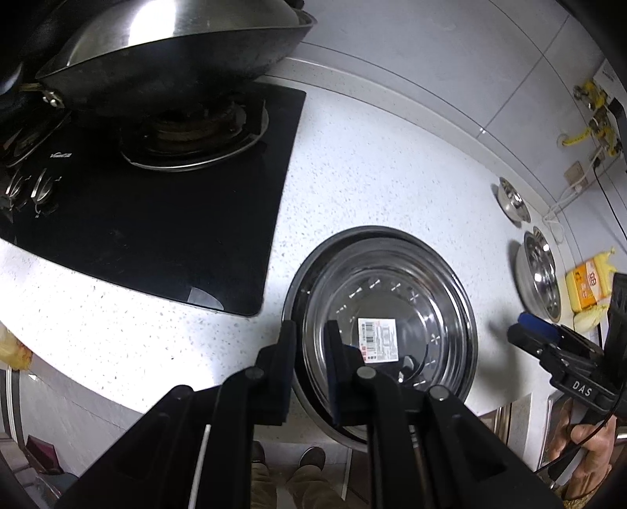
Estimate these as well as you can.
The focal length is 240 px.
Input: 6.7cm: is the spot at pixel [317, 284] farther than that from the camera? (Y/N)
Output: Y.
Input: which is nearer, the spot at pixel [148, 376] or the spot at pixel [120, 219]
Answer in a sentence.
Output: Of the spot at pixel [148, 376] and the spot at pixel [120, 219], the camera is closer to the spot at pixel [148, 376].
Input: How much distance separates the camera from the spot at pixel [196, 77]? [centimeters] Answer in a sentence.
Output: The z-distance from the camera to the spot at pixel [196, 77] is 12.3cm.
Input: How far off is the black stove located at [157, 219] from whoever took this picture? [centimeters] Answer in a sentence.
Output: Relative to the camera, the black stove located at [157, 219] sits at a depth of 17.9cm.
